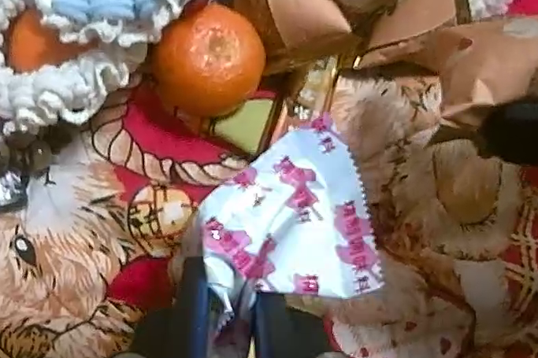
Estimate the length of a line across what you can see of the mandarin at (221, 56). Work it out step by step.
Physical size ≈ 3.7 cm
Endpoints: (156, 89), (260, 37)
Apparent size = √((260 - 156)² + (89 - 37)²) = 116 px
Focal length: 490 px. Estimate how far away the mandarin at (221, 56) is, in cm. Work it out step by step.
Distance = focal length · physical size / apparent size = 490 · 3.7 / 116 = 15.6 cm
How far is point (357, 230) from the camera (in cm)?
12.5
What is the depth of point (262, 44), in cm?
16.1
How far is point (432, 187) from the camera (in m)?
0.16
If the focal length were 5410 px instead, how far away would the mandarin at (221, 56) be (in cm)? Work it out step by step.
Distance = focal length · physical size / apparent size = 5410 · 3.7 / 116 = 172.6 cm
